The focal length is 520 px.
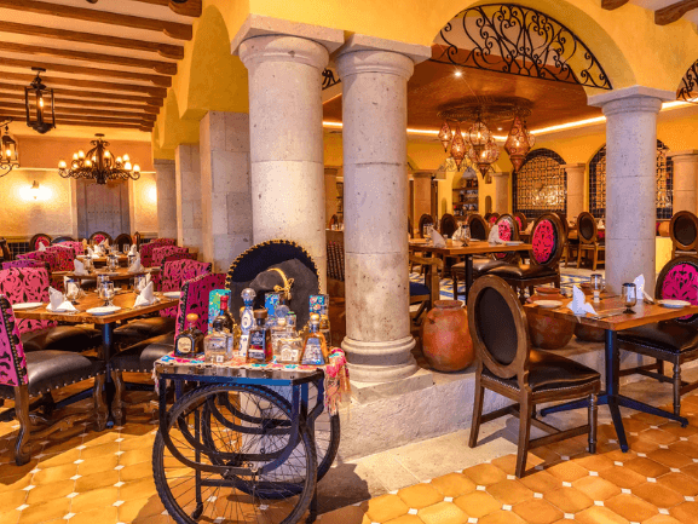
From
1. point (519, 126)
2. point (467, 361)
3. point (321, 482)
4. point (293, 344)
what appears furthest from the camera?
point (519, 126)

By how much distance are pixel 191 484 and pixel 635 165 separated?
417cm

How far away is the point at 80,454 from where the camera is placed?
331cm

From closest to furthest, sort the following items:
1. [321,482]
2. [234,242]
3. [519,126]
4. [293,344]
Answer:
[293,344], [321,482], [234,242], [519,126]

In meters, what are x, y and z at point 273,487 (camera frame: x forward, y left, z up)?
(2.62, 0.36, -1.10)

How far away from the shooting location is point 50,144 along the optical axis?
39.7ft

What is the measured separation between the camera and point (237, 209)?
5585 millimetres

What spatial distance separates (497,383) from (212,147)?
383 centimetres

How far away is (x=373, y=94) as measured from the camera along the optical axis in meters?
3.17

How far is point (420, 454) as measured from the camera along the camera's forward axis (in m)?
3.08

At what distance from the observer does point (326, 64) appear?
315 centimetres

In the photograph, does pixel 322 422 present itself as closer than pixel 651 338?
Yes

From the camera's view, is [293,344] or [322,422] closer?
[293,344]

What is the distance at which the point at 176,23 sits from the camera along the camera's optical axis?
4796 mm

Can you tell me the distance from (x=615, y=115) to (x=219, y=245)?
4.01m

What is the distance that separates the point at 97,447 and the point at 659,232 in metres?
10.2

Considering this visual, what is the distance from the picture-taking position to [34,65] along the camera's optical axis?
599 cm

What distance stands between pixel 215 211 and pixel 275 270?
303cm

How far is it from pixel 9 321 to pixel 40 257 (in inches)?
154

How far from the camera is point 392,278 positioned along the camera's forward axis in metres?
3.27

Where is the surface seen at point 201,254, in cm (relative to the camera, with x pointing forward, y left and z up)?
(719, 197, 10)

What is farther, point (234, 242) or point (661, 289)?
point (234, 242)

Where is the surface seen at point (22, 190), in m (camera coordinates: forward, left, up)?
(12.16, 7.25, 1.60)
